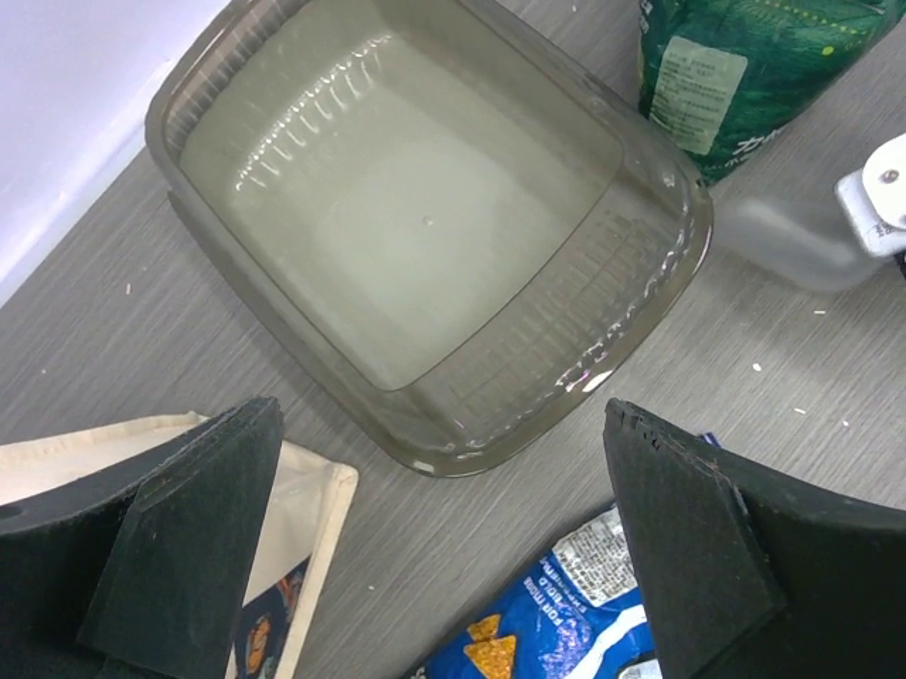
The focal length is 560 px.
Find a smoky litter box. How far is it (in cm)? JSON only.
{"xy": [448, 218], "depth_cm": 43.1}
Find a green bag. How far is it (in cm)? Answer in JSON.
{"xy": [731, 67], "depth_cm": 31.3}
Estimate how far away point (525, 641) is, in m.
0.327
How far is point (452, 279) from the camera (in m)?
0.422
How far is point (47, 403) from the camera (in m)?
0.473
